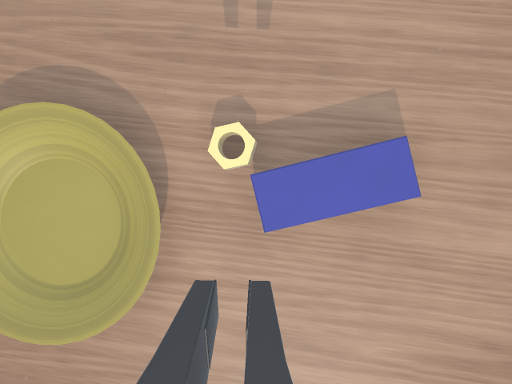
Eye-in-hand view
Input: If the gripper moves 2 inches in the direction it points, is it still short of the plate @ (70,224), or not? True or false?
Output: True.
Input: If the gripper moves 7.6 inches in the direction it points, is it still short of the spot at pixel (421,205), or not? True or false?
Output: False.
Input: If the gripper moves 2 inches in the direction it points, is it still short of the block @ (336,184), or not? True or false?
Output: True.
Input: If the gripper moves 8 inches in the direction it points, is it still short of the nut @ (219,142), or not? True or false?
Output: False.
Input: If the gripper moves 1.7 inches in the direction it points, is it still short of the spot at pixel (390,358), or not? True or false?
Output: True.
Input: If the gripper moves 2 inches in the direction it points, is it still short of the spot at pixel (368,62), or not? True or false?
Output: True.
